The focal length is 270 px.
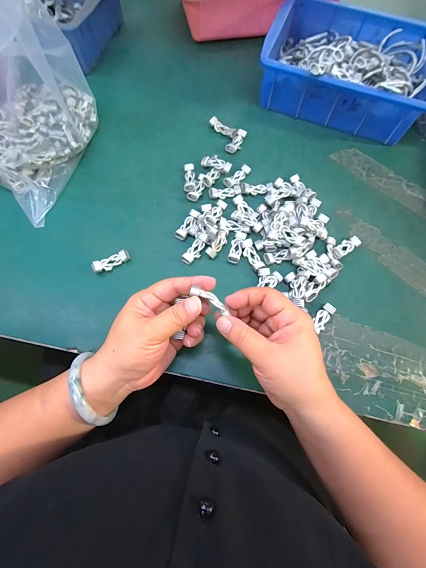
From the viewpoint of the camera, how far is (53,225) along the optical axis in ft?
1.186

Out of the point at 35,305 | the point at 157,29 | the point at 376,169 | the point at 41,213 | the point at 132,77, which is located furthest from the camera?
the point at 157,29

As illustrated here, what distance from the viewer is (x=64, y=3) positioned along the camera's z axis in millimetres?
500

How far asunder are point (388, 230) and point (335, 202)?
8.0 cm

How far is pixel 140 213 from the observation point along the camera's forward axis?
1.213 ft

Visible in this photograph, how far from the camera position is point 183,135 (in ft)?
1.366

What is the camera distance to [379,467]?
222 mm

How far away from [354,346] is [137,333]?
24.5 centimetres

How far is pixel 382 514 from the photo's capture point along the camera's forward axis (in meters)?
0.221

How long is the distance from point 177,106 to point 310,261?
0.327 metres

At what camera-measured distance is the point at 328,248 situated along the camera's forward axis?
34.9cm

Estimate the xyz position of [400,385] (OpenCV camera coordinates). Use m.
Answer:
(0.208, 0.112, 0.304)

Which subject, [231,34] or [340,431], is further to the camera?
[231,34]

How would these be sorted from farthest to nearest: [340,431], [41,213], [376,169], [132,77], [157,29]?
[157,29]
[132,77]
[376,169]
[41,213]
[340,431]

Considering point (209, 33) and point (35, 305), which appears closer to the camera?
point (35, 305)

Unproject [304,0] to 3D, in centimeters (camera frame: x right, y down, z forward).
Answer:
(14.2, -44.1, 42.7)

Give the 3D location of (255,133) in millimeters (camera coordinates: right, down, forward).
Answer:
(65, -230, 420)

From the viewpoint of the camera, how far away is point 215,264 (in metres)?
0.348

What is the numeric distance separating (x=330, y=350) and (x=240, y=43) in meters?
0.548

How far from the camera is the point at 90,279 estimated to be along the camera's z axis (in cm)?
33.6

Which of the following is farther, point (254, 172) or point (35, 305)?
point (254, 172)

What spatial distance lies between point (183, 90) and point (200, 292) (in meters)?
0.392

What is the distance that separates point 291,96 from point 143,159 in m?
0.238
